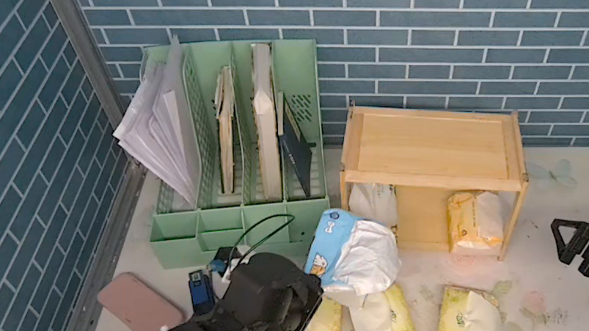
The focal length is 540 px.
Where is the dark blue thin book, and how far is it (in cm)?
(298, 153), 104.4 cm
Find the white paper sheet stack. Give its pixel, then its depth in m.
(161, 125), 0.903 m
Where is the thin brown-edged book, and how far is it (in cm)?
(226, 89), 103.1 cm
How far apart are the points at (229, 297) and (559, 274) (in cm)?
69.1
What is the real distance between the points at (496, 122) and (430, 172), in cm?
18.3
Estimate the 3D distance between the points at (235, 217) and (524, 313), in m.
0.56
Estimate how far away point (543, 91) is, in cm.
116.1
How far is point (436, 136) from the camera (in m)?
0.96
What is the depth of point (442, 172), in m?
0.91
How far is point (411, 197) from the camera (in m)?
1.10
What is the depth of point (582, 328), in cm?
96.3
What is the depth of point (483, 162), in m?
0.93
